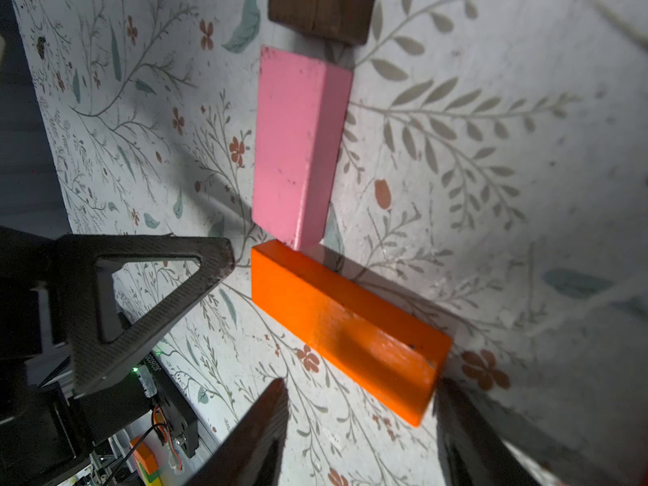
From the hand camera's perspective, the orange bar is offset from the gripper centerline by 20 mm up.
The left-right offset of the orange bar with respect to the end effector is 7 mm to the left.
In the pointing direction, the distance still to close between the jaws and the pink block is 31 mm.
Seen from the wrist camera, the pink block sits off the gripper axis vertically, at 74 mm up.
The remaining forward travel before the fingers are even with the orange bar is 9 mm.
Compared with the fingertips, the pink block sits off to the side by 23 mm to the left.
